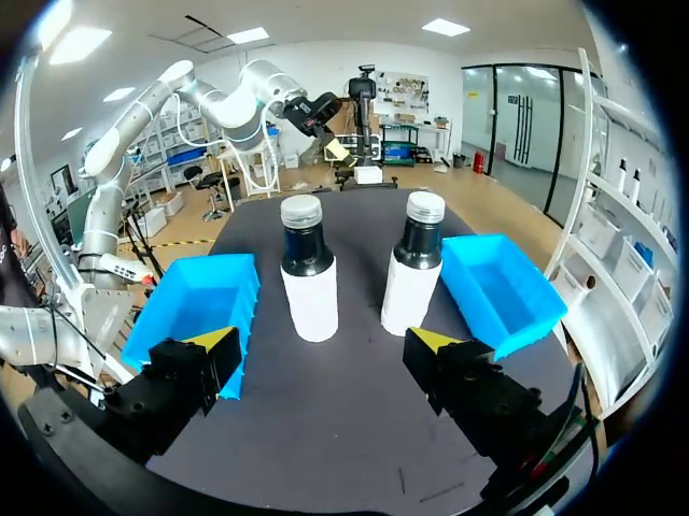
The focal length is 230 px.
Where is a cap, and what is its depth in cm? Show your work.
Location: (299, 210)
Endpoints: (281, 211), (321, 211)
Span in pixels = 321 − 281 = 40 px
Physical span ≈ 3.7 cm
Depth = focal length × physical span ÷ span in pixels = 230 × 3.7 ÷ 40 = 21.3 cm
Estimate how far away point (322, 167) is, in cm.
367.9
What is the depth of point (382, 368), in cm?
26.7
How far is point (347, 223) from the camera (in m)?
0.58
